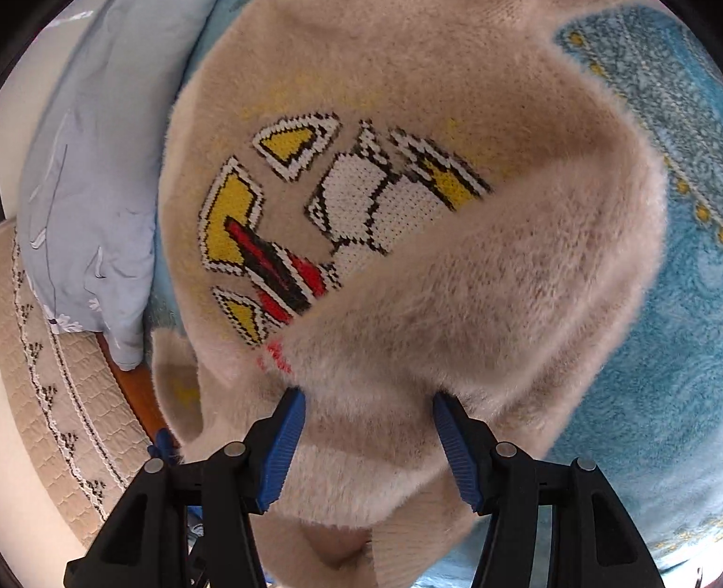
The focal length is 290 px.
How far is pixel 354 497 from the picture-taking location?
0.412 ft

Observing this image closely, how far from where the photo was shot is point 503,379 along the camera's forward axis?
10.1 cm

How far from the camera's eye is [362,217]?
121mm

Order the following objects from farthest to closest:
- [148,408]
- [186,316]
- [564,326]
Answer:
1. [148,408]
2. [186,316]
3. [564,326]

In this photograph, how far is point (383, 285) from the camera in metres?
0.11

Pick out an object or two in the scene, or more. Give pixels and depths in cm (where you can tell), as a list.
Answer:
- sweater (454, 292): 9.6 cm
- beige quilted mat (55, 409)

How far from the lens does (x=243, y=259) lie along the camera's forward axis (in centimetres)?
16.6

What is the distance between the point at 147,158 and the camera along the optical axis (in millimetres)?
236

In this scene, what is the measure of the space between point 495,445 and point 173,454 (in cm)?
54.2

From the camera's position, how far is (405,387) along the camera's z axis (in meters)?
0.11

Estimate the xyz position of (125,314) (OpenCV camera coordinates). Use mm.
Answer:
(-451, 28, 414)

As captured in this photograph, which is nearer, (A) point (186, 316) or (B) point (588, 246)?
(B) point (588, 246)

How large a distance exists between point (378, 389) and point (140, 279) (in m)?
0.45

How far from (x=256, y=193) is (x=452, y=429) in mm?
145

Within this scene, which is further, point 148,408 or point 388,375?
point 148,408

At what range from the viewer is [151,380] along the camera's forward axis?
2.357 feet

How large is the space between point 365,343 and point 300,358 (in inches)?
1.19

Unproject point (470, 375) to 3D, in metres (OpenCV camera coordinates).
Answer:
(0.043, 0.031, 0.104)
